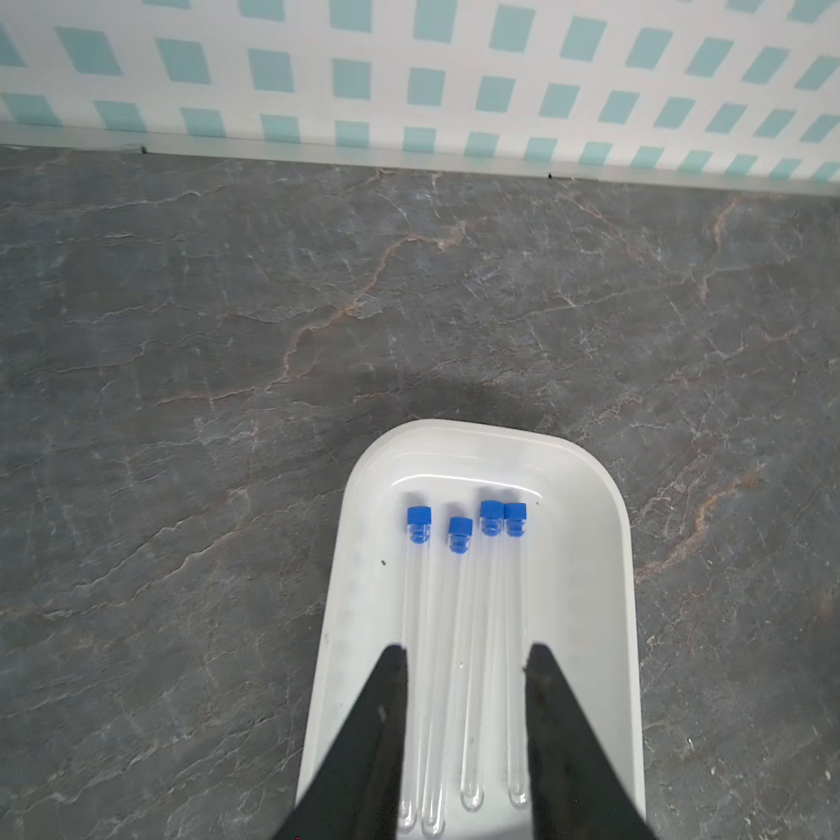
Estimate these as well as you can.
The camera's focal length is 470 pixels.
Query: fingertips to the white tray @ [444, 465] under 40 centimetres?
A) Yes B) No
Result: A
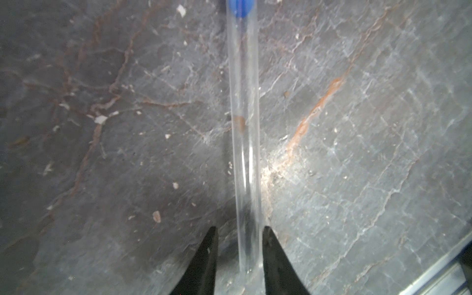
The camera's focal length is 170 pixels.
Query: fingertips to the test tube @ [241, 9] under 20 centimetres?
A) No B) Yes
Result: B
